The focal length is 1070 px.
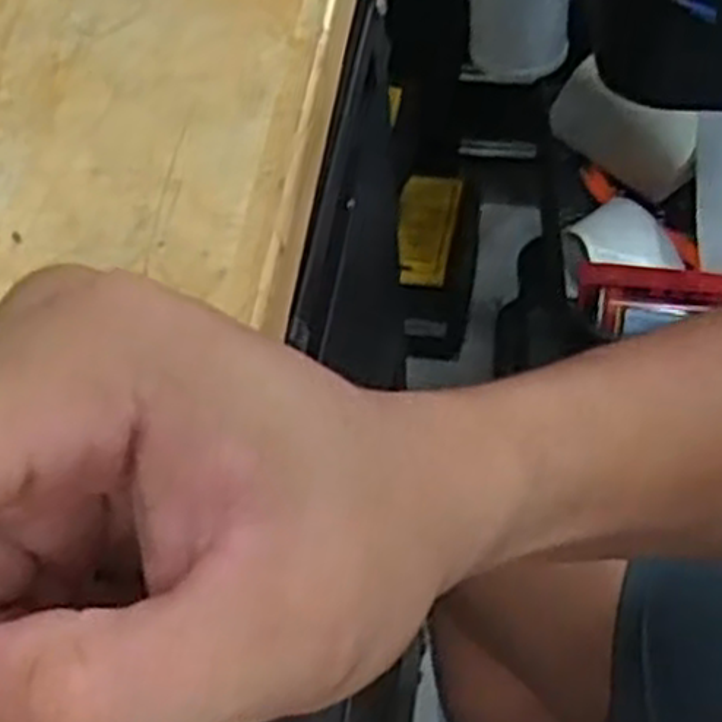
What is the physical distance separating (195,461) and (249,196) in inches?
6.24

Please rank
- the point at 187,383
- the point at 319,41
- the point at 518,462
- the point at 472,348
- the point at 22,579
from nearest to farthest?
the point at 187,383
the point at 22,579
the point at 518,462
the point at 319,41
the point at 472,348

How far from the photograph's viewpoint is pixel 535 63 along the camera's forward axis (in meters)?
0.90

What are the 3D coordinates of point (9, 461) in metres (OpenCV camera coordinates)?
(-0.051, 0.015, 0.165)

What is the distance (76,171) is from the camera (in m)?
0.33

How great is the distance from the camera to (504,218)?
1.56 m

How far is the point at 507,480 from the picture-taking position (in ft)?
0.76

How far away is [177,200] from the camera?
1.051ft

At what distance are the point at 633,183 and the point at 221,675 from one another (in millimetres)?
850

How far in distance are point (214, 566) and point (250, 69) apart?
227 millimetres

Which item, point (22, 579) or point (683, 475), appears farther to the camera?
point (683, 475)

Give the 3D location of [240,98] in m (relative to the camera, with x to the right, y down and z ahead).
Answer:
(-0.037, -0.082, 0.351)

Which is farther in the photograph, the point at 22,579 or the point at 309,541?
the point at 22,579

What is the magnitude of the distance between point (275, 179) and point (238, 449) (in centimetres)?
16.5

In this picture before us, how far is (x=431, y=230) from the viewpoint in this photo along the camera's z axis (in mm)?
1331

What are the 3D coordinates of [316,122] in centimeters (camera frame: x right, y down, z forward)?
(-1.3, -7.6, 34.9)

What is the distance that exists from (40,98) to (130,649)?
240 mm

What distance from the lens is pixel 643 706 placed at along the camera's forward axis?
1.785 ft

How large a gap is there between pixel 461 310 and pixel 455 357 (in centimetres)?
6.0

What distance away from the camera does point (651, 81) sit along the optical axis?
56.3 centimetres

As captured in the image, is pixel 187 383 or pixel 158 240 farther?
pixel 158 240

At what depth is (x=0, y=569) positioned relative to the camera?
19.8 cm

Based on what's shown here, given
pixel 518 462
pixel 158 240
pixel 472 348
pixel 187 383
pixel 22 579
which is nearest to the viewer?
pixel 187 383
